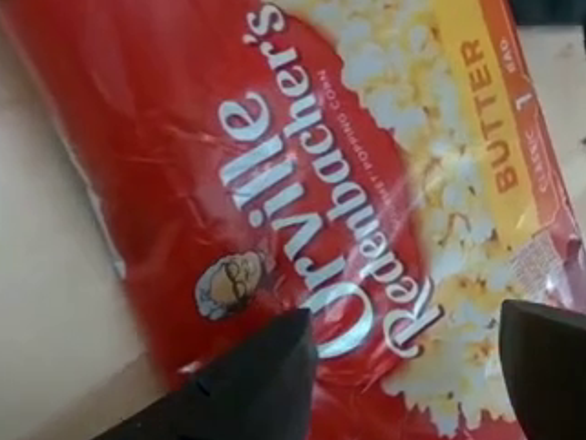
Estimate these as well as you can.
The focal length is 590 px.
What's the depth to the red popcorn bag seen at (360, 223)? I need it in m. 0.102 metres
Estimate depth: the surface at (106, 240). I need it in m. 0.097 metres
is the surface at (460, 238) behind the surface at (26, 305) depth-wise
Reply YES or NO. YES
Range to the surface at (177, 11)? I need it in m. 0.091 metres
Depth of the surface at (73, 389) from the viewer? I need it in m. 0.093 metres
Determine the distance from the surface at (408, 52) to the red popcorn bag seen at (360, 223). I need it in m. 0.032 metres
